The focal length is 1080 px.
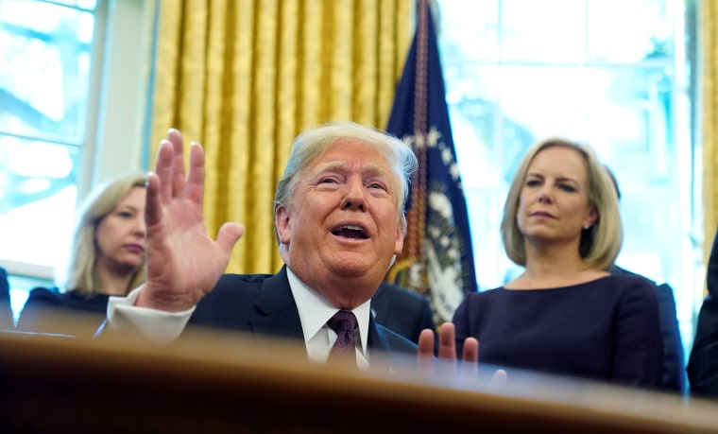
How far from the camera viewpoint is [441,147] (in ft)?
18.4

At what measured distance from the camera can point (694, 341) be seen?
2.82 m

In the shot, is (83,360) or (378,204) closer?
(83,360)

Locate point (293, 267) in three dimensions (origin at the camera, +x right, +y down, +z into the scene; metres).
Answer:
(-0.16, 0.12, 2.57)

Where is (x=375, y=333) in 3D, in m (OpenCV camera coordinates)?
(0.04, 0.27, 2.55)

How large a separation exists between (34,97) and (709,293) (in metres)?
3.86

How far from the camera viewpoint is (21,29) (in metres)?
5.54

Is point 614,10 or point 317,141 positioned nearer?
point 317,141

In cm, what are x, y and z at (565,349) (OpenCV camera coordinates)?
(59, 38, 311)

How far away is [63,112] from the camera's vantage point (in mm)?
5645

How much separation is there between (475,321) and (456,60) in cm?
289

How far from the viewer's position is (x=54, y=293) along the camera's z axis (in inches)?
146

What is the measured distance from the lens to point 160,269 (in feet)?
6.31

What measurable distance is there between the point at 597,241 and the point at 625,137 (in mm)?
2653

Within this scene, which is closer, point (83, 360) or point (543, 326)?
point (83, 360)

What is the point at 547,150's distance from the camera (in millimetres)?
3689

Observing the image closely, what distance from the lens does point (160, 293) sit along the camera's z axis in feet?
6.36

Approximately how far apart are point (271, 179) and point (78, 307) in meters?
1.95

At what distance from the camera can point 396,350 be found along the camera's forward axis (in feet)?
8.61

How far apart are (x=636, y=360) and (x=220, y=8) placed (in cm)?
336

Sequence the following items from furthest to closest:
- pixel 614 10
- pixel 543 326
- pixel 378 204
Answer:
pixel 614 10 → pixel 543 326 → pixel 378 204

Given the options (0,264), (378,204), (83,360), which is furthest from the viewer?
(0,264)

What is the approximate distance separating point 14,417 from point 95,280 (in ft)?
10.8
